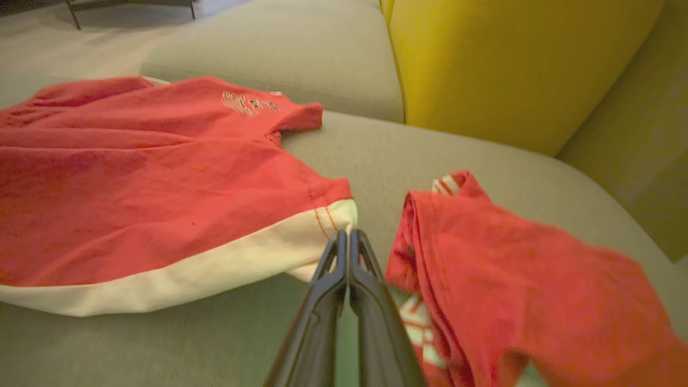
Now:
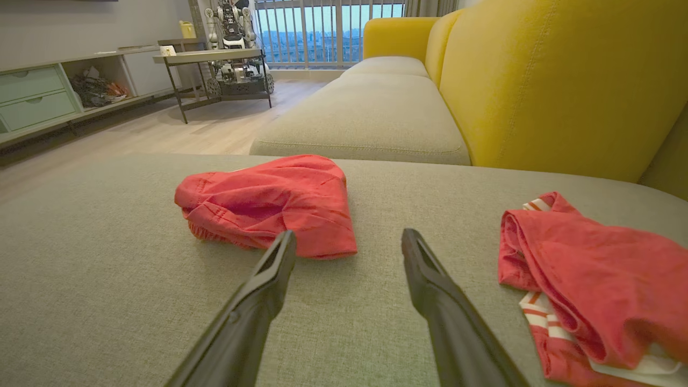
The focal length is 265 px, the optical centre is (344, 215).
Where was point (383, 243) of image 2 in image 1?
hidden
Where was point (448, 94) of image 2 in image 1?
[394, 32]
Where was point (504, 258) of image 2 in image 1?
[395, 252]
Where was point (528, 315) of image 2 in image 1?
[407, 326]
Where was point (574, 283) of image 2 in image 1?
[460, 293]
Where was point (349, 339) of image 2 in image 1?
[176, 368]
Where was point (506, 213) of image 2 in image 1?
[409, 194]
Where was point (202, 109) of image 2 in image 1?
[101, 12]
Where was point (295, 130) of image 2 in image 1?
[198, 52]
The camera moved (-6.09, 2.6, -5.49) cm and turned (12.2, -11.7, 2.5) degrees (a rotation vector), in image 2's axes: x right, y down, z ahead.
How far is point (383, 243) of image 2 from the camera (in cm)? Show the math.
Match in image 1: hidden, so can't triangulate
Depth ≈ 26.0 cm
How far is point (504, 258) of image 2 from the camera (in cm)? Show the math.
Match in image 1: (395, 252)
Lens distortion: small
Corrected for the turn = (395, 252) rotated by (-12.2, 11.7, -2.5) degrees = (462, 313)
Shift in y = 313 - 258 = 55 px
Pixels from centre = 313 - 215 = 98 px
Depth = (focal length × move down - pixels from centre × move ahead) / shift = (265 × 2.6 - 98 × (-5.49)) / 55 = (689 - (-538.02)) / 55 = 1227.02 / 55 = 22.3 cm
